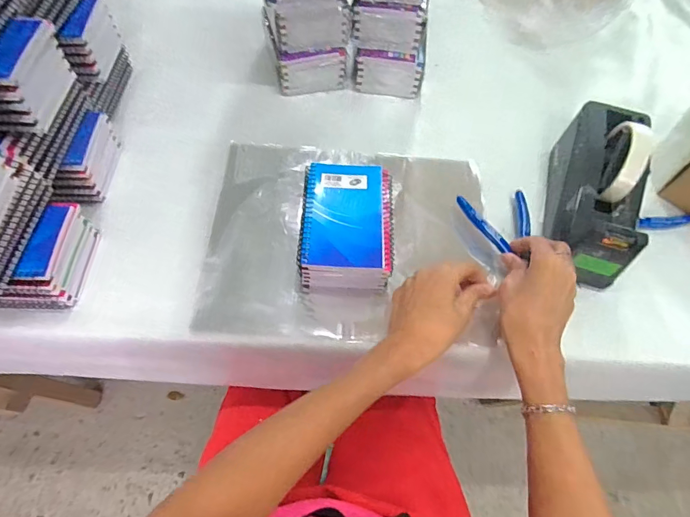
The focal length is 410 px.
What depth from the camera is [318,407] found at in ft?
1.126

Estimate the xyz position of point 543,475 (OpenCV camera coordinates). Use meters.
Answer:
(0.161, 0.177, 0.336)

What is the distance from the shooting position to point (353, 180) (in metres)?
0.455

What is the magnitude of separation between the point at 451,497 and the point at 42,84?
0.627 metres

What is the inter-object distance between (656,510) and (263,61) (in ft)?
4.428

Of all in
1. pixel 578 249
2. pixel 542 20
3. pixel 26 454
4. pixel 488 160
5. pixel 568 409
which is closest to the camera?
pixel 568 409

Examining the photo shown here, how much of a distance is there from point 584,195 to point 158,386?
111.8 centimetres

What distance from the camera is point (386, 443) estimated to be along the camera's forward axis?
553 millimetres

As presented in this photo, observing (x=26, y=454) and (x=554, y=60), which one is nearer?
(x=554, y=60)

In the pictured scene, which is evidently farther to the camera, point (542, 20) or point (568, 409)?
point (542, 20)

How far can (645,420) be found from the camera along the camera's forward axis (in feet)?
3.523

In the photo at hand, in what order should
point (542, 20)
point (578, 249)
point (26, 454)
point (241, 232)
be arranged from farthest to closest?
point (26, 454) > point (542, 20) > point (241, 232) > point (578, 249)

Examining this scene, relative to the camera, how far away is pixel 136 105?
55.4 centimetres

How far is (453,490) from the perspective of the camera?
1.714 feet

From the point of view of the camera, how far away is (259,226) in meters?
0.478

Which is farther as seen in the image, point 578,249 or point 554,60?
point 554,60

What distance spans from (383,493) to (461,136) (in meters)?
0.476

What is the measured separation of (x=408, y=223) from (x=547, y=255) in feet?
0.556

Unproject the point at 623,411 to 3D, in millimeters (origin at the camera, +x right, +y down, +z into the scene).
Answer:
(740, 407, 1101)

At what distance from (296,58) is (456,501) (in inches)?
23.82

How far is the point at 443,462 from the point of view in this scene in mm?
546

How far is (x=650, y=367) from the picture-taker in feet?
1.707

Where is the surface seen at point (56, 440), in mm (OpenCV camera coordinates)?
(-748, 472, 1073)
